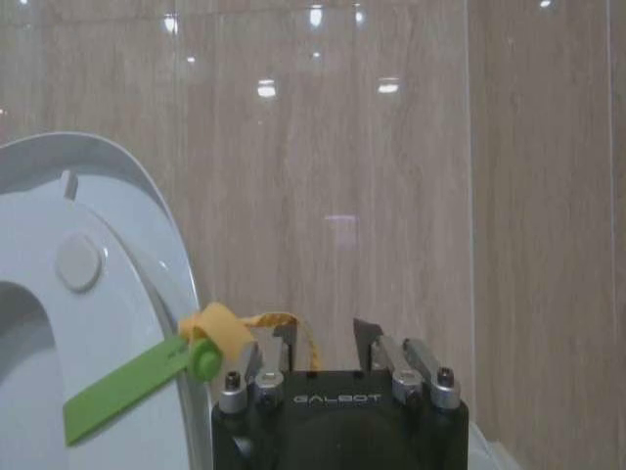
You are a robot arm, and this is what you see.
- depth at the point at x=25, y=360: 0.258 m
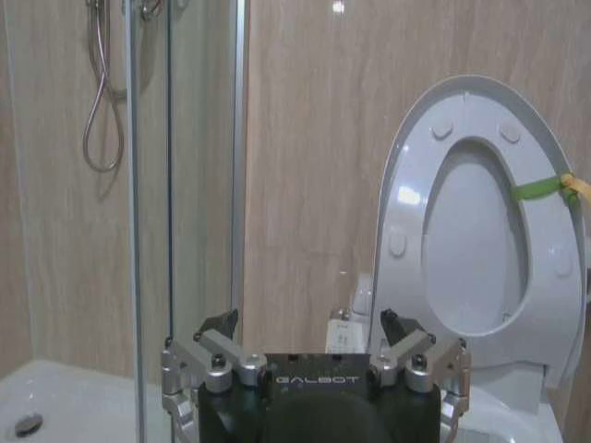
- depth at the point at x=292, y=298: 0.956 m
